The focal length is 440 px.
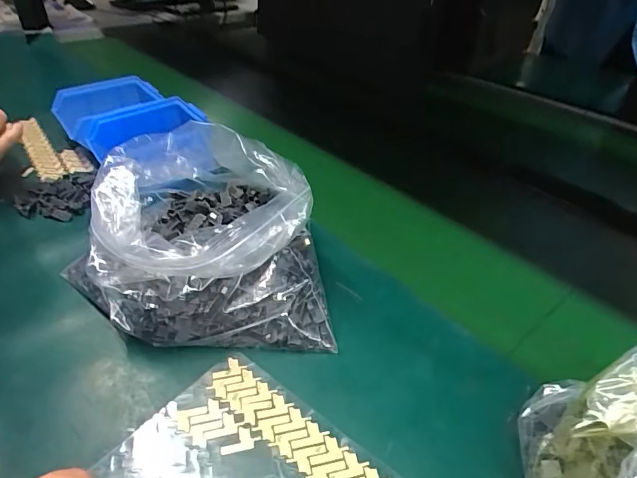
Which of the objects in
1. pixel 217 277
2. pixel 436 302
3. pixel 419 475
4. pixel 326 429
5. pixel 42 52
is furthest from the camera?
pixel 42 52

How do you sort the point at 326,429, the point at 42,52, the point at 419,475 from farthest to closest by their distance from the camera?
the point at 42,52 → the point at 326,429 → the point at 419,475

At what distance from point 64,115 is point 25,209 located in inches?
6.51

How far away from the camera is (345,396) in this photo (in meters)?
0.336

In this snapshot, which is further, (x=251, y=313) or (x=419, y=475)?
(x=251, y=313)

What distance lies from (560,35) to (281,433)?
1.623 m

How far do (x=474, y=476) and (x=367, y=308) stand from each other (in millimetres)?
156

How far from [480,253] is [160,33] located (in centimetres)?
105.2

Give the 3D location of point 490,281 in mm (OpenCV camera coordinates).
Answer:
(169, 42, 433)

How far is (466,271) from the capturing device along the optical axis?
0.436 metres

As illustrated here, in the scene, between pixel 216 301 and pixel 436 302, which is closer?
pixel 216 301

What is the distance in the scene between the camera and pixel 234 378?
0.341 metres

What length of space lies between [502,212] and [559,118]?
29.0cm

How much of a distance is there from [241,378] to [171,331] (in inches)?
2.70

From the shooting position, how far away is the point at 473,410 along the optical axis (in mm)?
323

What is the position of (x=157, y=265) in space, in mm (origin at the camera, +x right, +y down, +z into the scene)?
(-118, 19, 321)

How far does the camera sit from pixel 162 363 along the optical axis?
13.96 inches

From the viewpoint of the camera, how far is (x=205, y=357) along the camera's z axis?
360 mm

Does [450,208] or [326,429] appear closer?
[326,429]

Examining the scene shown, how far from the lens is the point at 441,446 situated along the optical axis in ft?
0.983

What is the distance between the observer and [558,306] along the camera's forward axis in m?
0.414

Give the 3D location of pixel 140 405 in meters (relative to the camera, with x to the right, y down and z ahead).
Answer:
(-0.131, 0.123, 0.324)

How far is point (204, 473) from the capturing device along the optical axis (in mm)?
286
